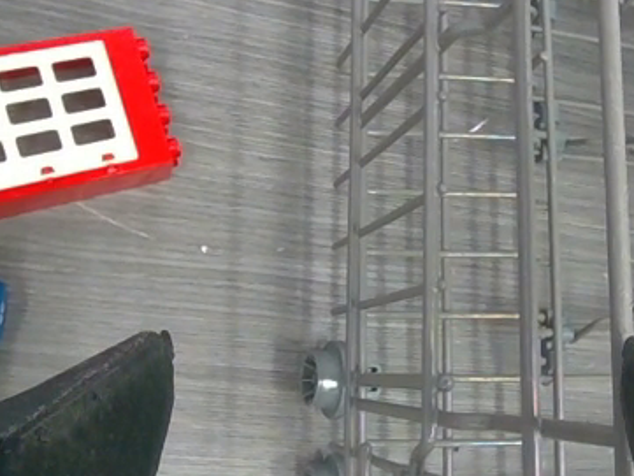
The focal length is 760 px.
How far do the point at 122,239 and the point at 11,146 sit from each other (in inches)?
2.47

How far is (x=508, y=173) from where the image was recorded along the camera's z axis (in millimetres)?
417

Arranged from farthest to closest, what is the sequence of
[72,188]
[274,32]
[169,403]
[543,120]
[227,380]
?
[543,120] > [274,32] > [227,380] > [72,188] > [169,403]

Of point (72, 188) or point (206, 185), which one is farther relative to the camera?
point (206, 185)

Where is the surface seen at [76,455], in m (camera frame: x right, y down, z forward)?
(-0.033, 0.030, 0.109)

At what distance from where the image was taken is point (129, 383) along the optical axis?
129 mm

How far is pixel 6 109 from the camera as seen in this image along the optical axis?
0.329 m

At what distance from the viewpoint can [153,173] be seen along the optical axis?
351mm

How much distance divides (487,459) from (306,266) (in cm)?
13.7

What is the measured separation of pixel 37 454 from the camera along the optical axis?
98 mm

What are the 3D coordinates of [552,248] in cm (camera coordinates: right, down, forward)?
(12.9, 0.6, 40.3)

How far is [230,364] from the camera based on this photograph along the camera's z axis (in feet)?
1.192

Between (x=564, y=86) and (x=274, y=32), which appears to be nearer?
(x=274, y=32)

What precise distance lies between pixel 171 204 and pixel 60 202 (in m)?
0.048

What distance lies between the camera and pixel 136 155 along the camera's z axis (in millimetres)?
339

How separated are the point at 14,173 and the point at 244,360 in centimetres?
12.9

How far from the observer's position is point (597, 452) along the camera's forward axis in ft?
1.310

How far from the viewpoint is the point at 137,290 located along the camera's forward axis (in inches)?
14.17

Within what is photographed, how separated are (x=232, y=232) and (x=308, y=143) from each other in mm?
61

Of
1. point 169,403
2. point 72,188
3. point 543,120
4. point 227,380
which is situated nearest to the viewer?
point 169,403

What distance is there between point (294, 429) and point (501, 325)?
0.123 metres

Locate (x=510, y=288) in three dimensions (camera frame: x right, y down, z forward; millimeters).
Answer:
(106, 28, 404)
